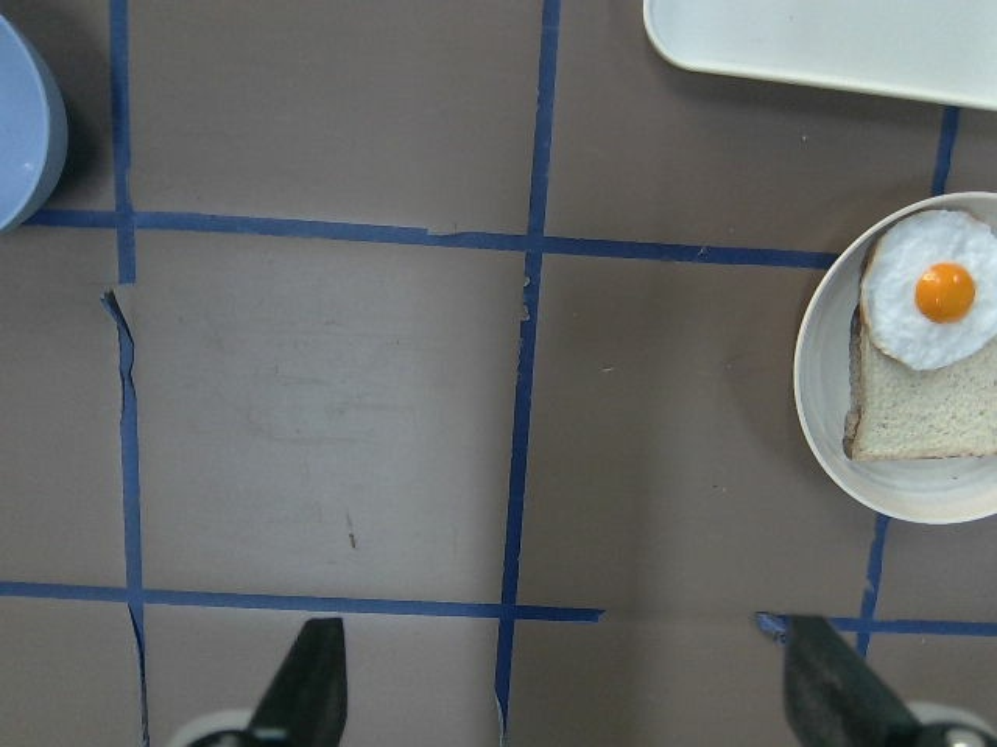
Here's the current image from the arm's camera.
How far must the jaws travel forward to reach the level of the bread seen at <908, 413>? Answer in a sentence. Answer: In the gripper's forward direction, the gap from the tips to the bread seen at <908, 413> measures 281 mm.
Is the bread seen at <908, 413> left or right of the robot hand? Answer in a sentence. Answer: To grasp the bread seen at <908, 413>, the jaws have to slide right.
